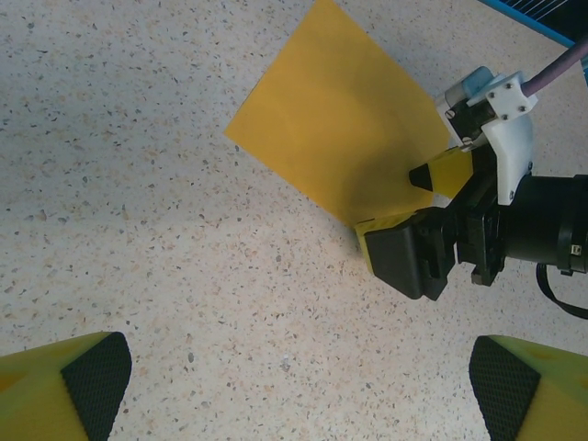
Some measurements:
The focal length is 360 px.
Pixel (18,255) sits 181 millimetres from the camera.
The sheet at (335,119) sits 311 millimetres from the camera.
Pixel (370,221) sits 268 millimetres from the camera.
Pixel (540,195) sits 215 millimetres from the camera.
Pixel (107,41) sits 228 millimetres from the camera.
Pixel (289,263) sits 258 millimetres from the camera.
